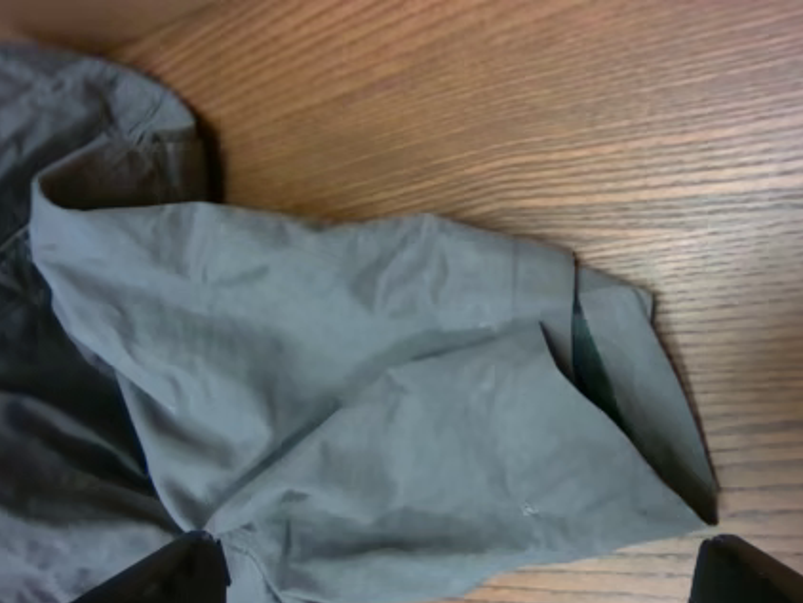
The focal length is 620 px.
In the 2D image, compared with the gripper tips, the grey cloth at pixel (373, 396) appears higher.
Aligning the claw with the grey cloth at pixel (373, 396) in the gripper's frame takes 4.1 centimetres left and 7.4 centimetres down.
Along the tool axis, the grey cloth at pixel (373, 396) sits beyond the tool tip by 18.1 centimetres.
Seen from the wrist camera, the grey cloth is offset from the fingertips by 4.1 centimetres left.
